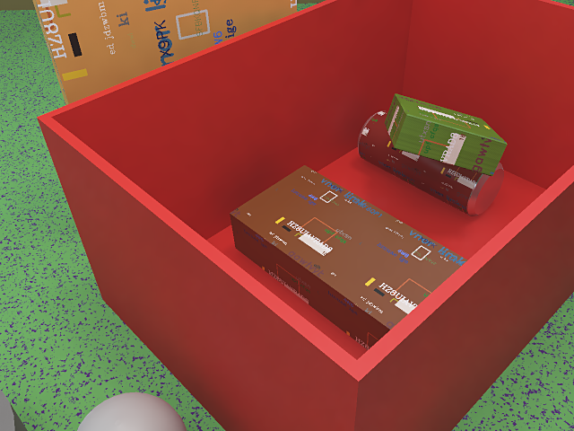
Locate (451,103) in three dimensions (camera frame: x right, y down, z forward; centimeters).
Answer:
(16.7, -11.3, 58.2)

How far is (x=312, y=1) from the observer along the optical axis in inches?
36.42

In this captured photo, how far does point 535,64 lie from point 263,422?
0.38m

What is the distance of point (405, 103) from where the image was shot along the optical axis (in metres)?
0.47

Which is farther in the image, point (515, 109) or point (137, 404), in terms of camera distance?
point (515, 109)

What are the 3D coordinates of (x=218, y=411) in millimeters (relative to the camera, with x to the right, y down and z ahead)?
(-44, 125, 366)

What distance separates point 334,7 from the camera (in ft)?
1.59

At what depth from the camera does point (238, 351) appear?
0.28 meters

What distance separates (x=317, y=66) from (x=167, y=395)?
298 millimetres

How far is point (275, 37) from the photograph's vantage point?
0.45 meters

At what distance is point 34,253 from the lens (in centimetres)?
50.6

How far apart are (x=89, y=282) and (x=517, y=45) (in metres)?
0.42

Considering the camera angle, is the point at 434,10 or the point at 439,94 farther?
the point at 439,94

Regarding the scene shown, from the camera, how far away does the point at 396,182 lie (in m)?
0.56

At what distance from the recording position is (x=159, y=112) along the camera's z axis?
407 mm

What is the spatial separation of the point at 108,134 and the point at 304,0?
0.63 meters

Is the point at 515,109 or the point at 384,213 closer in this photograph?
the point at 384,213

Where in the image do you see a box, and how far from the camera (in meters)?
[341, 253], 0.425 meters
